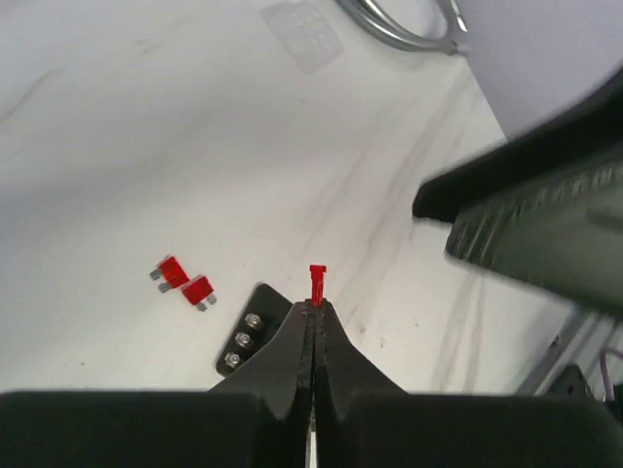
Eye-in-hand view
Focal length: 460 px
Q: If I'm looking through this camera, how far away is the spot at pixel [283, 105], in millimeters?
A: 404 mm
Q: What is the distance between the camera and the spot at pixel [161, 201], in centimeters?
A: 30.4 cm
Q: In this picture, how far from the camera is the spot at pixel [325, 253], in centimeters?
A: 37.5 cm
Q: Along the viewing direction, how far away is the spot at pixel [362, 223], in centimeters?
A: 41.2 cm
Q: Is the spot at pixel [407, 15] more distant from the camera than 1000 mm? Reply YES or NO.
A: NO
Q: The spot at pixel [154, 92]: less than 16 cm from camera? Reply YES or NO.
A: NO
